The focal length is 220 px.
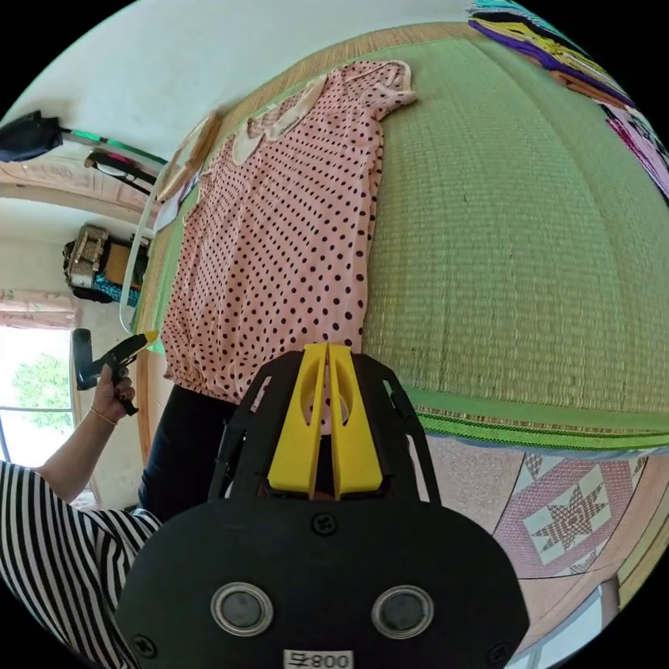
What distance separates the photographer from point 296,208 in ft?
1.04

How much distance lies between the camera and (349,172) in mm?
265

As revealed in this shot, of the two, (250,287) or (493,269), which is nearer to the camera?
(493,269)

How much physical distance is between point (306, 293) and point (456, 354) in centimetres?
17.8

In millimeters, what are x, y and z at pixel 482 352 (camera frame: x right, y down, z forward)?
(127, 13, 168)

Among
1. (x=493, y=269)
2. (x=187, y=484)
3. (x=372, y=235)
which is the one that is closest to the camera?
(x=493, y=269)

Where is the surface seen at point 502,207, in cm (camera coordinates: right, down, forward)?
(17.1, -13.3, 17.2)

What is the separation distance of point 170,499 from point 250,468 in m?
0.51

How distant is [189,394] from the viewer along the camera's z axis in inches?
15.37

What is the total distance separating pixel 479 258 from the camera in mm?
180

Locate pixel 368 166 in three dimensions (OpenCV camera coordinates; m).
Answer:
(0.044, -0.210, 0.235)

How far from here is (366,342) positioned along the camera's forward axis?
0.23 meters

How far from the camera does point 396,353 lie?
0.21 meters

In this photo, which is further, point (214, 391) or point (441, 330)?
point (214, 391)

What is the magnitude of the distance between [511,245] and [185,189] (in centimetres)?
108.4

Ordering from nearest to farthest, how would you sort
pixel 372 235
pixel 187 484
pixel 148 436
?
pixel 372 235, pixel 187 484, pixel 148 436

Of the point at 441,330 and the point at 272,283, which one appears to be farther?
the point at 272,283

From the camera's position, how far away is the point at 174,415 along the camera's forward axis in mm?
376

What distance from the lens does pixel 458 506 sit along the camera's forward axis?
1.952ft

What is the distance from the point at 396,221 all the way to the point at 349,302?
108 millimetres

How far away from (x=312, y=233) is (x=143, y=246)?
2816 millimetres

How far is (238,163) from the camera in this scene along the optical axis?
46.8cm
